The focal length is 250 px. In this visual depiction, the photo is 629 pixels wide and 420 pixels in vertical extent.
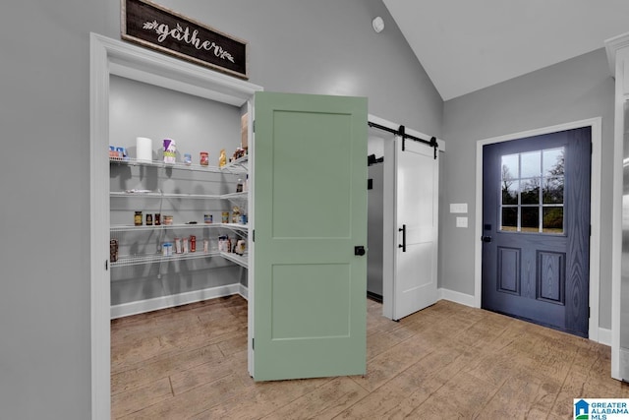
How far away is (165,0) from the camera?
155cm

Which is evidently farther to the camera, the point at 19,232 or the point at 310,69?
the point at 310,69

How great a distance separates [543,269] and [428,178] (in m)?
1.59

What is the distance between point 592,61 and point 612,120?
25.0 inches

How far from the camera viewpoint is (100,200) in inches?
55.8

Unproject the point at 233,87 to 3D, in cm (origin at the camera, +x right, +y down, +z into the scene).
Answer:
(-59, -89, 183)

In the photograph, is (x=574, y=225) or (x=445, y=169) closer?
(x=574, y=225)

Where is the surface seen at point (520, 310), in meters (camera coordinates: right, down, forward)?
(2.43, 1.19, 2.99)

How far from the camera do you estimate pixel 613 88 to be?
2393mm

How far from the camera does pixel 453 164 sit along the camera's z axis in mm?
3555

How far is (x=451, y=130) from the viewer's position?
3588mm

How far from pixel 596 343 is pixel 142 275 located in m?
4.92

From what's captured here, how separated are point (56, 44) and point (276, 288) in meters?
1.87

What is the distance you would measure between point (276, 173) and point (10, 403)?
1797 millimetres

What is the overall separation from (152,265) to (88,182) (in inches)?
85.7

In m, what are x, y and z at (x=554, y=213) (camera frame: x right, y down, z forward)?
(2.61, 0.04, 2.75)

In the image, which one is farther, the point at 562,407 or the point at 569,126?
the point at 569,126

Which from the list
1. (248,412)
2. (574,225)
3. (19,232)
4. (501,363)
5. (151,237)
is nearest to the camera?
(19,232)

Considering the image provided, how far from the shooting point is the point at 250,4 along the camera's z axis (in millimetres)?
1854

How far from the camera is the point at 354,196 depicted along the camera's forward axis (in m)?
1.95

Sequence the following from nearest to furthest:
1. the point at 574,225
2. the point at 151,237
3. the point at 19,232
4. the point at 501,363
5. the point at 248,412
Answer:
the point at 19,232, the point at 248,412, the point at 501,363, the point at 574,225, the point at 151,237

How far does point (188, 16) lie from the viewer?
1624mm

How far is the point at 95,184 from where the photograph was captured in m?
1.40
